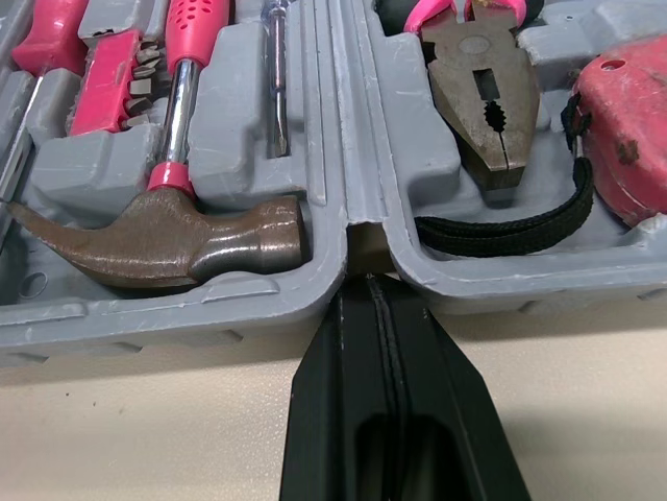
1. For the hammer at x=167, y=245 and the spot at pixel x=162, y=108, which is farther from the camera? Tell me briefly.
The spot at pixel x=162, y=108, by depth.
2. For the spot at pixel x=237, y=379 and the spot at pixel x=414, y=328, which is farther from the camera? Tell me briefly.
The spot at pixel x=237, y=379, by depth.
3. Check: the tape measure at x=625, y=136 nearer than 18 cm to camera? (Y/N)
Y
4. What's the distance to the spot at pixel x=533, y=160 from the camera position? Tell me briefly.
10.6 cm from the camera.
5. Is the spot at pixel x=429, y=212 more distant from the camera than 20 cm? (Y/N)
N
6. How far from the camera would you say the spot at pixel x=346, y=143 is? Tell me briefly.
Somewhere near 10.0 cm.
7. Measure how far the spot at pixel x=6, y=348 and the hammer at x=167, y=245 are from each other. Answer in a sentence.
I'd say 4.0 cm.
8. What is the distance between the camera and the spot at pixel x=6, y=348? Tell me briefly.
8.6 cm or so.
